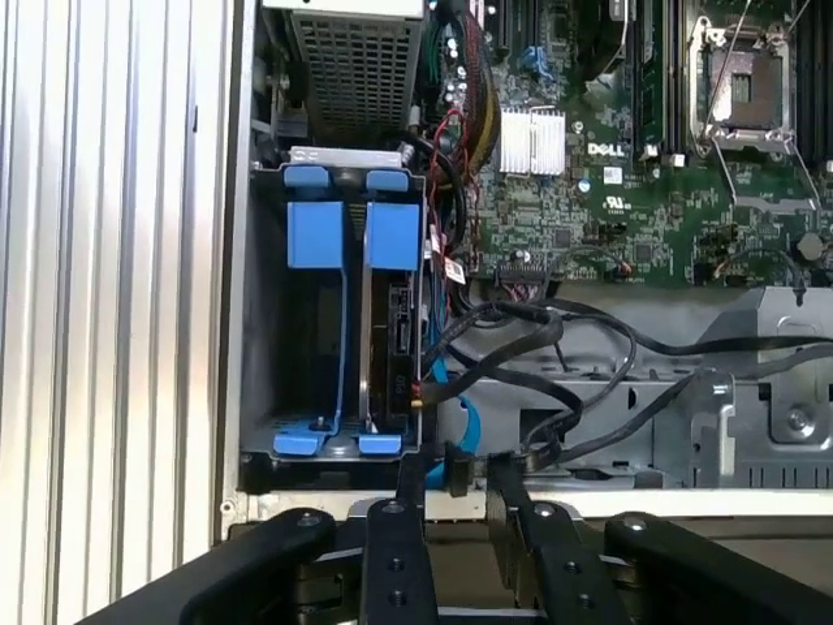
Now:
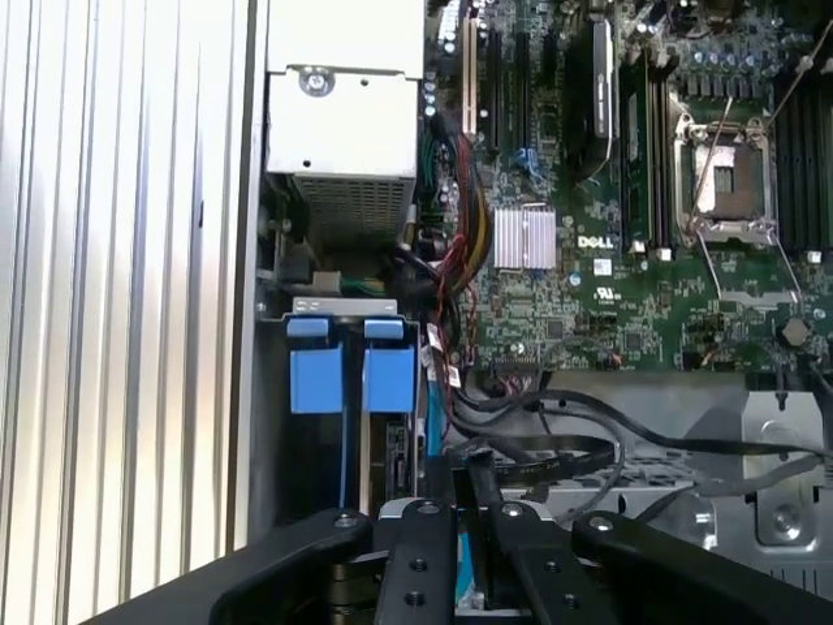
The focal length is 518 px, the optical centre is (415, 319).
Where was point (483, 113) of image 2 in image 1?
[491, 10]
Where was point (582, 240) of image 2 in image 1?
[592, 147]
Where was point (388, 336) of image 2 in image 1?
[392, 188]
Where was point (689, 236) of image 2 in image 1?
[703, 145]
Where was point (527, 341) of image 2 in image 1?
[534, 250]
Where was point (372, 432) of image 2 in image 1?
[374, 294]
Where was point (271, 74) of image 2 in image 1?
out of view
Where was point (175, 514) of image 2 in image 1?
[169, 421]
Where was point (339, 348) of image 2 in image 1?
[339, 204]
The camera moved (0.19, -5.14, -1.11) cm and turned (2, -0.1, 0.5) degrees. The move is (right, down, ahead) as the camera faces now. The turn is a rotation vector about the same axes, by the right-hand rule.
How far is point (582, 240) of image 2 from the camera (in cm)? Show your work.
In image 1: (592, 147)
Lens distortion: small
With the camera's turn undone = (592, 147) rotated by (-2, 0.1, -0.5) degrees = (590, 165)
Parallax in y = 165 - 240 = -75 px
Pixels from centre = 165 - 319 = -154 px
Depth = (focal length · move down - pixels from centre · move ahead) / parallax = (518 · (-5.14) - (-154) · (-1.11)) / (-75) = (-2662.52 - 170.94) / (-75) = -2833.46 / (-75) = 37.8 cm
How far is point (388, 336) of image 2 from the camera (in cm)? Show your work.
In image 1: (392, 188)
Lens distortion: small
With the camera's turn undone = (392, 188) rotated by (-2, 0.1, -0.5) degrees = (392, 207)
Parallax in y = 207 - 336 = -129 px
Pixels from centre = 207 - 319 = -112 px
Depth = (focal length · move down - pixels from centre · move ahead) / parallax = (518 · (-5.14) - (-112) · (-1.11)) / (-129) = (-2662.52 - 124.32) / (-129) = -2786.84 / (-129) = 21.6 cm
